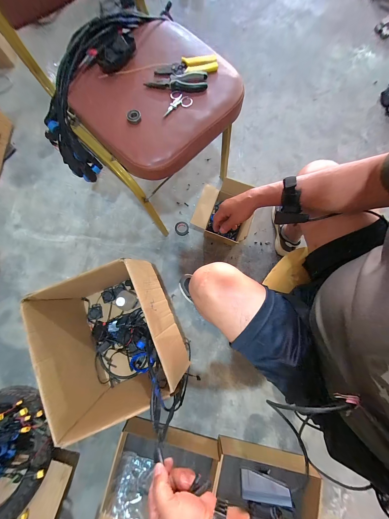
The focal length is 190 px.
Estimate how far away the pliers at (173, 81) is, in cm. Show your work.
Opposite edges: (144, 84), (207, 79)
Actual span parallel to the image plane: about 15.9 cm
Apparent span = sqrt((207 - 144)^2 + (84 - 79)^2) = 63 px
Depth = focal length * actual span / apparent span = 190 * 15.9 / 63 = 48.0 cm
